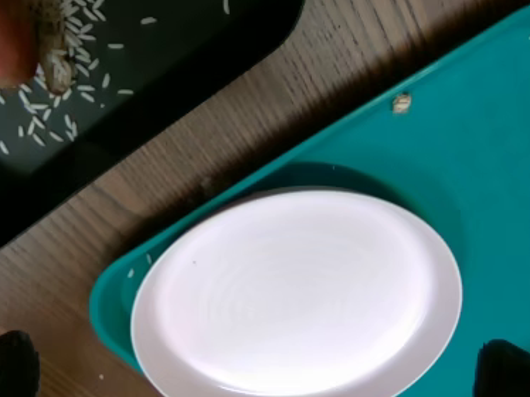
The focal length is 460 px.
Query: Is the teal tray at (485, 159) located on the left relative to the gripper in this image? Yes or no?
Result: no
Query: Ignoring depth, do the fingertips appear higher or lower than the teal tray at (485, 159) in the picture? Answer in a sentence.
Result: The fingertips are lower in the picture.
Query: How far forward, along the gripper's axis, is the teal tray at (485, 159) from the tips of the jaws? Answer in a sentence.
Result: The remaining forward travel before the fingers are even with the teal tray at (485, 159) is 0.153 m.
